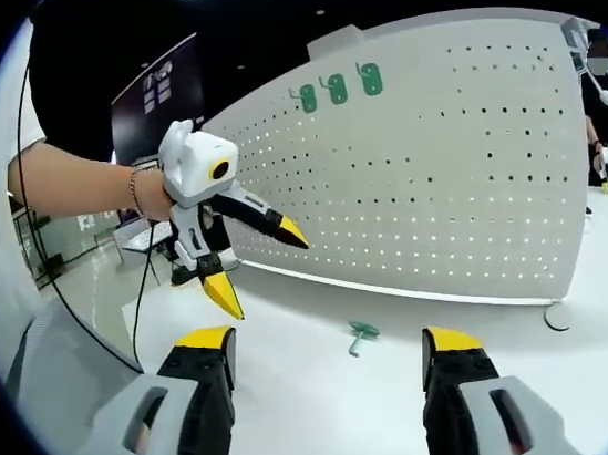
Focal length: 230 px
depth of the spot at x=387, y=83
Give it in centimetres. ~23 cm
closer to camera: the spot at x=356, y=33 or the spot at x=161, y=349? the spot at x=161, y=349
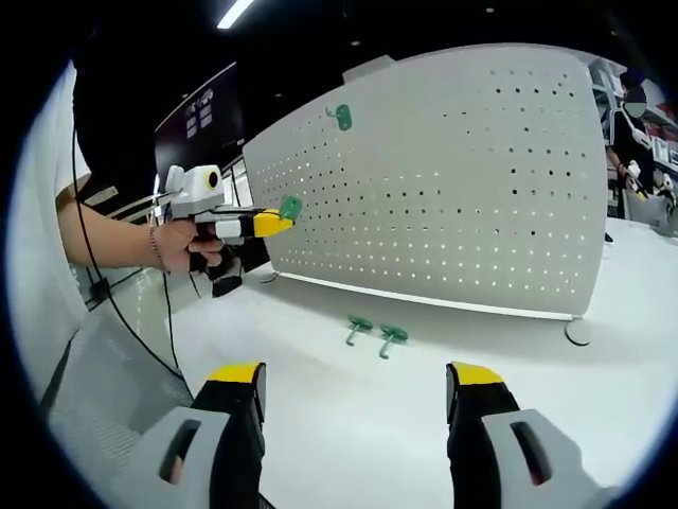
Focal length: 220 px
depth of the spot at x=235, y=292
Give it in centimetres. ~55 cm
closer to camera: the spot at x=494, y=95 or the spot at x=393, y=232? the spot at x=494, y=95
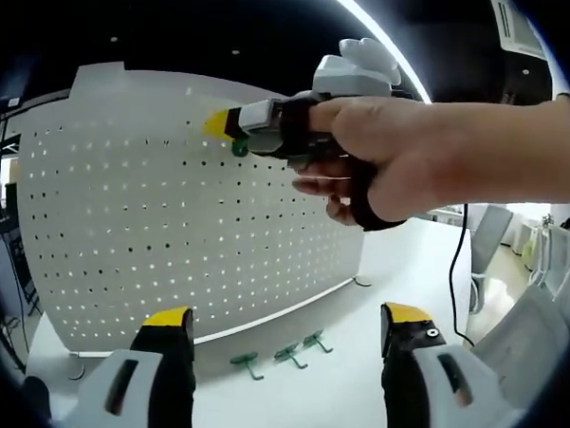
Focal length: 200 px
depth of the spot at x=339, y=247
Give it in centimetres. ~45 cm
closer to camera: the spot at x=187, y=160 or the spot at x=228, y=252? the spot at x=187, y=160
